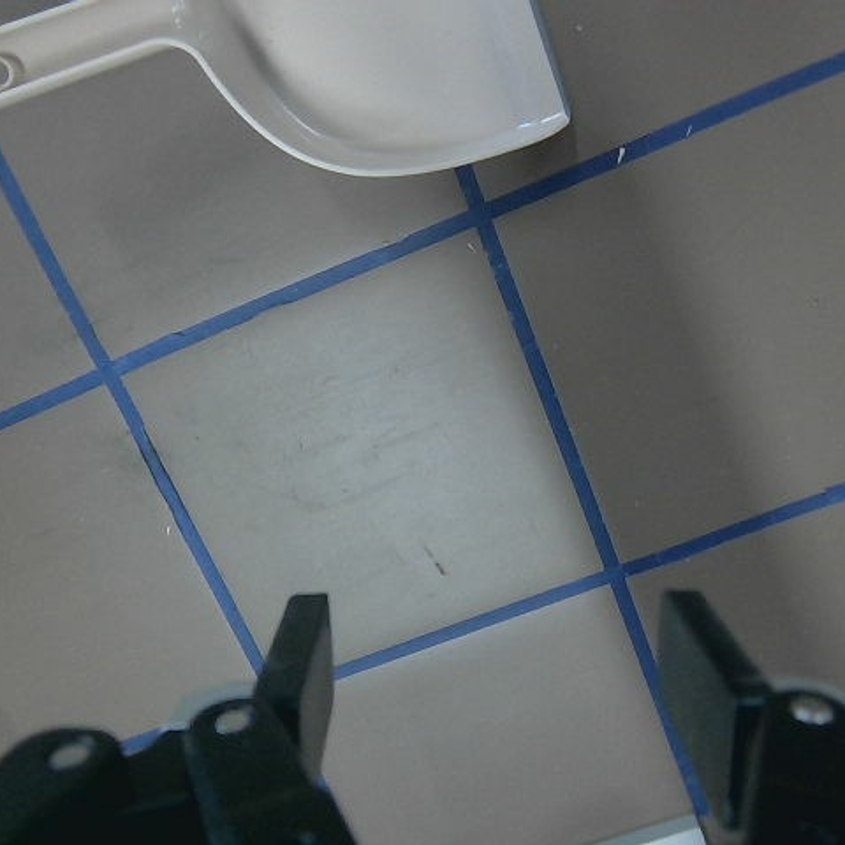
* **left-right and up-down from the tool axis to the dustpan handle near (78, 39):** 184 millimeters to the left and 166 millimeters up
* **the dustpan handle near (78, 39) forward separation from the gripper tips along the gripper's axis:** 256 millimeters
